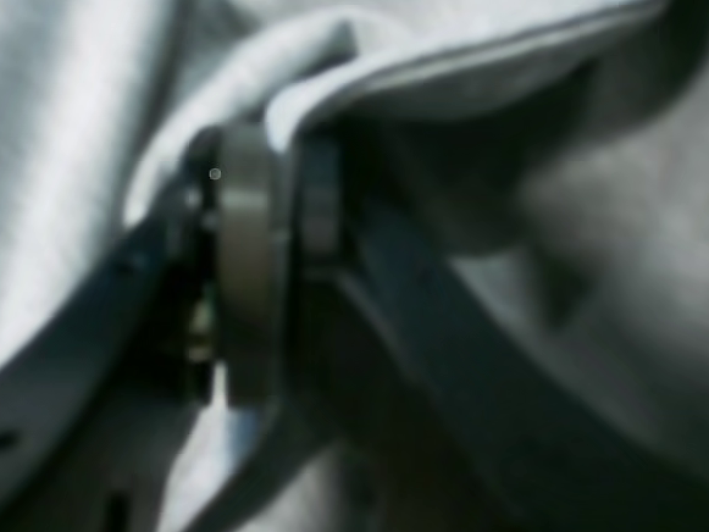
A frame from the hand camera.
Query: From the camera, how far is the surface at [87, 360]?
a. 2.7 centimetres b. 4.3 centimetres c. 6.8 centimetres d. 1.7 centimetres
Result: c
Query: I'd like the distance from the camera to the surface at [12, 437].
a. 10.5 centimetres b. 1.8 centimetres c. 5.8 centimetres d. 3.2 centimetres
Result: c
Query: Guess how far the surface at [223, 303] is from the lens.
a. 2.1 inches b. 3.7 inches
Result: b
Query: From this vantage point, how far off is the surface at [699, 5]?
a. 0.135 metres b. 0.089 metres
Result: a
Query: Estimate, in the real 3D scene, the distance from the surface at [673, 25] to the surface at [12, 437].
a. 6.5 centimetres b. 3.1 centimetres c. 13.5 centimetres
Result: c
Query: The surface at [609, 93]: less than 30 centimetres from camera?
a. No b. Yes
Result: b
